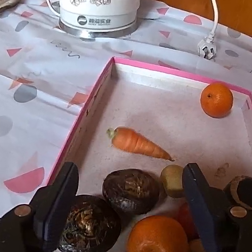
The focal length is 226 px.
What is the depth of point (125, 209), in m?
0.144
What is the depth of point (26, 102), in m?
0.238
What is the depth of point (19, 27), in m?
0.369
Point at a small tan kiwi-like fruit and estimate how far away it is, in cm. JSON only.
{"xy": [172, 180], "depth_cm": 16.6}
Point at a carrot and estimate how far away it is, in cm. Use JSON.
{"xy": [137, 142], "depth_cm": 20.3}
